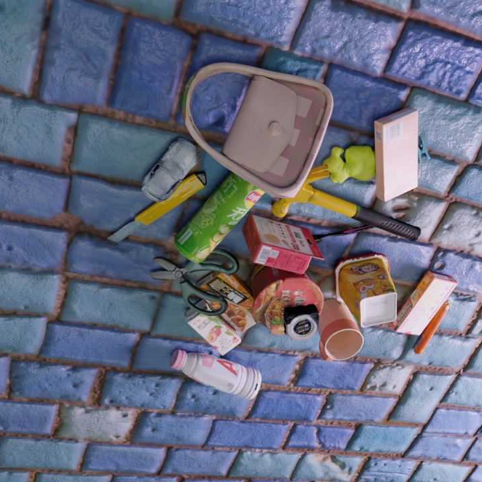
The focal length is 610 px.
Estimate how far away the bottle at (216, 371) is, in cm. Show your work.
Edges: (170, 358), (260, 386)
Real size across the line of sight ~ 20.2 cm
Size in pixels = sqrt((260 - 170)**2 + (386 - 358)**2) = 94 px
Distance = focal length * real size / size in pixels = 610 * 20.2 / 94 = 131.1 cm
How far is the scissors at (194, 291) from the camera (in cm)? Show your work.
Edges: (150, 272), (236, 272)
Real size across the line of sight ~ 16.4 cm
Size in pixels = 236 - 150 = 86 px
Distance = focal length * real size / size in pixels = 610 * 16.4 / 86 = 116.3 cm
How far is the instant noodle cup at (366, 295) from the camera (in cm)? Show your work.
Edges: (366, 254), (366, 327)
Real size across the line of sight ~ 14.6 cm
Size in pixels = 327 - 254 = 73 px
Distance = focal length * real size / size in pixels = 610 * 14.6 / 73 = 122.0 cm
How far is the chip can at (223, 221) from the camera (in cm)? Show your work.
Edges: (247, 182), (183, 255)
Real size across the line of sight ~ 17.5 cm
Size in pixels = sqrt((247 - 183)**2 + (255 - 182)**2) = 97 px
Distance = focal length * real size / size in pixels = 610 * 17.5 / 97 = 110.1 cm
